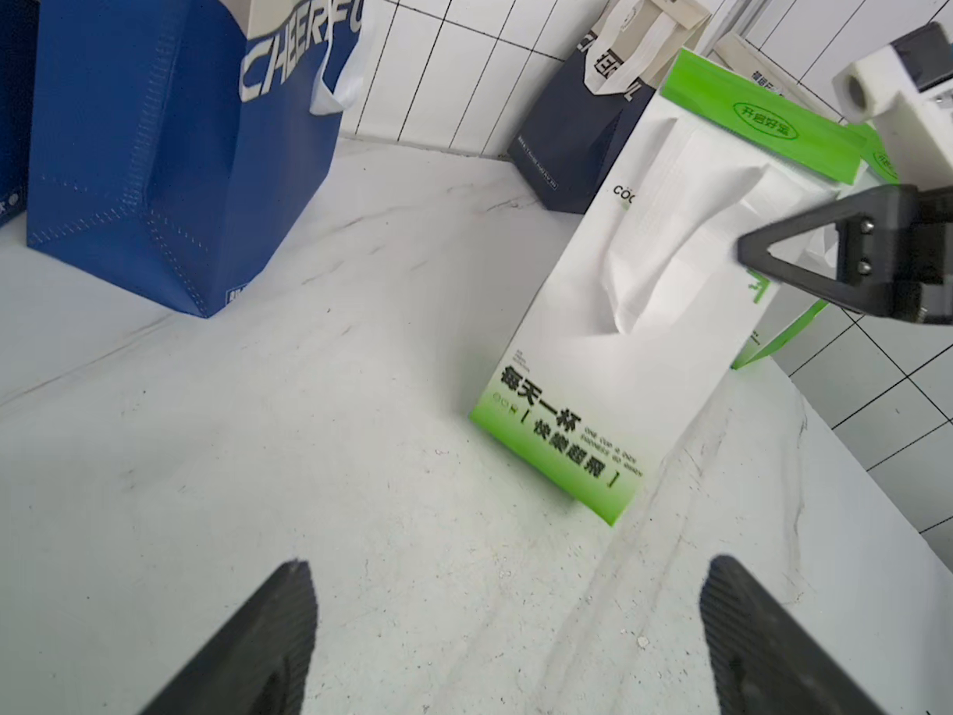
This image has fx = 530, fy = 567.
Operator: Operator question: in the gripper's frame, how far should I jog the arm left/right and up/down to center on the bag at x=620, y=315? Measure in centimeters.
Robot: right 8.3, down 7.9
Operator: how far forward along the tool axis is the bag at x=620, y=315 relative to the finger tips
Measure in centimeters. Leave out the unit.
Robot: 22.4
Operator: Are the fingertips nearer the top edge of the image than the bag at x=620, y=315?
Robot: no
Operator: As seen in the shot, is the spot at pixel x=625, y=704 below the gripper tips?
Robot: yes
